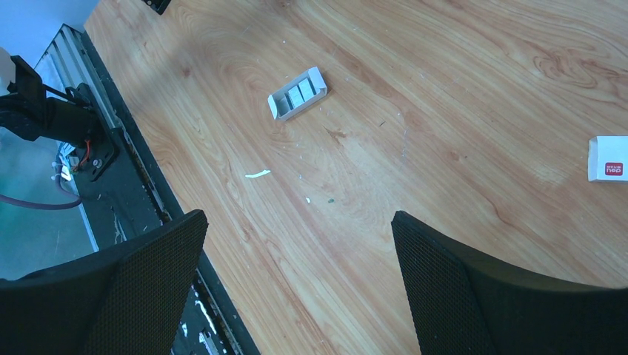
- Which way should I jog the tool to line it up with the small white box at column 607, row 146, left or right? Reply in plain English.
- Confirmed: right.
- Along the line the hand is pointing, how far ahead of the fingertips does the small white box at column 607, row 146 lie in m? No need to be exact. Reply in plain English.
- Around 0.07 metres to go.
